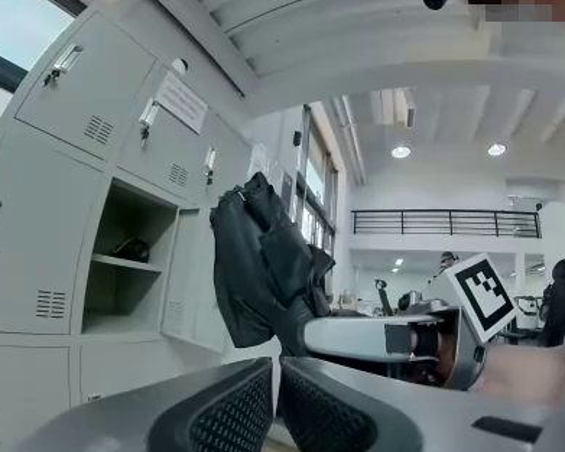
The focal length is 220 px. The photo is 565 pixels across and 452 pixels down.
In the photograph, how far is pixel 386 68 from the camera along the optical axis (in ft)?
4.34

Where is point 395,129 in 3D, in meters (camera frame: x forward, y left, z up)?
(5.205, -2.907, 2.551)

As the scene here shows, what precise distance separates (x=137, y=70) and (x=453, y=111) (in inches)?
239.01

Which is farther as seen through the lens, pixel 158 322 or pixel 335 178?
pixel 335 178

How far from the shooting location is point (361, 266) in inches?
257.29

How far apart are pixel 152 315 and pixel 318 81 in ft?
6.05

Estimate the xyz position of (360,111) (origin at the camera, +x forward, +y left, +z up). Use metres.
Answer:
(4.904, -1.871, 2.766)

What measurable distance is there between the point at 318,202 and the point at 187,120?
4.13 metres

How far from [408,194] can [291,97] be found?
586.0 centimetres

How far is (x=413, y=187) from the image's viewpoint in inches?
243.20

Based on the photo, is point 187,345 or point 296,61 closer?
point 187,345

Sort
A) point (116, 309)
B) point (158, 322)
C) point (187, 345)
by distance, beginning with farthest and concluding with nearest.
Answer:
point (116, 309)
point (187, 345)
point (158, 322)

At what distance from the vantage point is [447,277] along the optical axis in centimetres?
14.8

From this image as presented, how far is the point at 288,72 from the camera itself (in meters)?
1.69

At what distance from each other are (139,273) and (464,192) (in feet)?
25.49

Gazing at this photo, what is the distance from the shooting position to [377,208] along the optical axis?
21.557ft

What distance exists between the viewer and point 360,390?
6.4 cm

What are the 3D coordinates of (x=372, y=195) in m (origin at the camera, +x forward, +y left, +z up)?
(6.704, -2.825, 0.992)

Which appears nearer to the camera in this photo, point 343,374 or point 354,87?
point 343,374

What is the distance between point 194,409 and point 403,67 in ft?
6.27

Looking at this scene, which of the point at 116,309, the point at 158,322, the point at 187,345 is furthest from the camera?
the point at 116,309

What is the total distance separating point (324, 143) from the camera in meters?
5.60

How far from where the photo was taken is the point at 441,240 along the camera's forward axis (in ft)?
18.73
